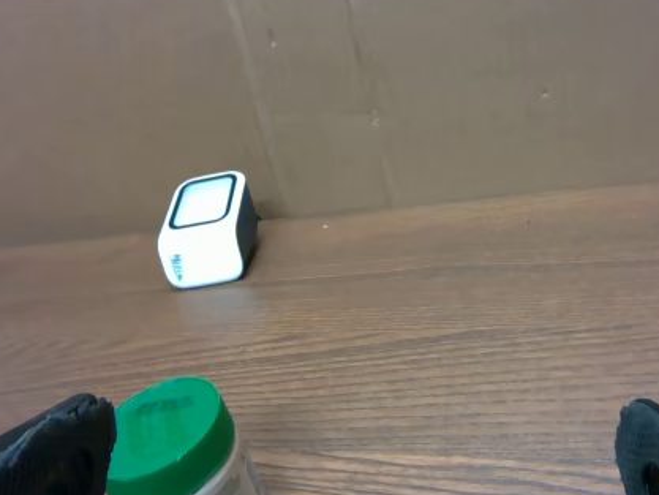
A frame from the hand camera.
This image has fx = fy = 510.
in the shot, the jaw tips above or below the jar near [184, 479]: above
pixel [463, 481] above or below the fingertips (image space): below
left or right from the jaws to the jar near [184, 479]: left
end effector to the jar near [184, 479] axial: 9.5 centimetres
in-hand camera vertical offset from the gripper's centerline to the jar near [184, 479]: down 12.9 centimetres
